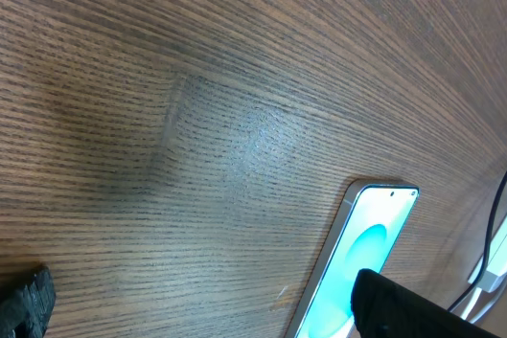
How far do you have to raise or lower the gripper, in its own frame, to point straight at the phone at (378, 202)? 0.022 m down
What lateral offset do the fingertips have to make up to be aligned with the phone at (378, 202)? 0.099 m to the right
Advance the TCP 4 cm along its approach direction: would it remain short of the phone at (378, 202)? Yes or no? yes
